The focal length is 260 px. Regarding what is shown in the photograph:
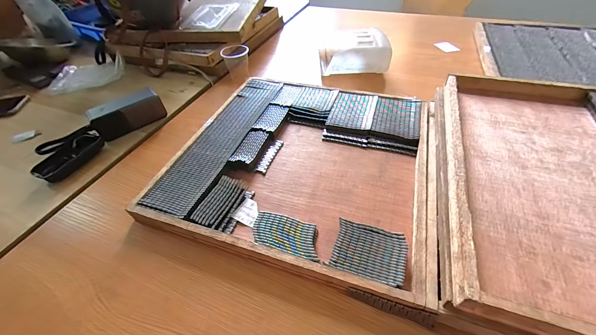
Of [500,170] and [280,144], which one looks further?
[280,144]

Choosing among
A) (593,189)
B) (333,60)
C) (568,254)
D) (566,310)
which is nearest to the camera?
(566,310)

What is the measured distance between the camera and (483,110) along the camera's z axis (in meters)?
0.417

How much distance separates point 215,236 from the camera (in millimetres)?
332

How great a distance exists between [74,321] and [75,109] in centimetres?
59.7

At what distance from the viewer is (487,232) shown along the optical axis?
0.273 metres

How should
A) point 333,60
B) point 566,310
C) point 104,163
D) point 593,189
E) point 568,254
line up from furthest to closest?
point 333,60
point 104,163
point 593,189
point 568,254
point 566,310

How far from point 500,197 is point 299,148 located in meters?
0.296

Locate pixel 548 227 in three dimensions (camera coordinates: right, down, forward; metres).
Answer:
(0.265, 0.064, 0.273)

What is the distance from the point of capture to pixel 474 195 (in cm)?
30.5

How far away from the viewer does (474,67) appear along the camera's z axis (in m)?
0.640

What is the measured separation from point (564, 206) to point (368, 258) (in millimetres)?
226

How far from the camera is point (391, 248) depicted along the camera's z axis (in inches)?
12.19

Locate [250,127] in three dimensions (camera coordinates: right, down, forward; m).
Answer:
(-0.088, -0.075, 0.484)

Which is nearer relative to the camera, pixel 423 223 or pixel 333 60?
pixel 423 223

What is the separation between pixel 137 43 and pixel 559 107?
93.2cm

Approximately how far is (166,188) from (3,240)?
234mm

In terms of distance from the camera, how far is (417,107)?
1.635 ft

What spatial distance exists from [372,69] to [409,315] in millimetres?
522

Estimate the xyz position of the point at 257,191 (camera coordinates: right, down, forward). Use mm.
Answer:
(-63, 38, 402)

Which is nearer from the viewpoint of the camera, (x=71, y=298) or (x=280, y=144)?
(x=71, y=298)

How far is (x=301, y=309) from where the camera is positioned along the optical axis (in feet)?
0.957

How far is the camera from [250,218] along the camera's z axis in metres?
0.372
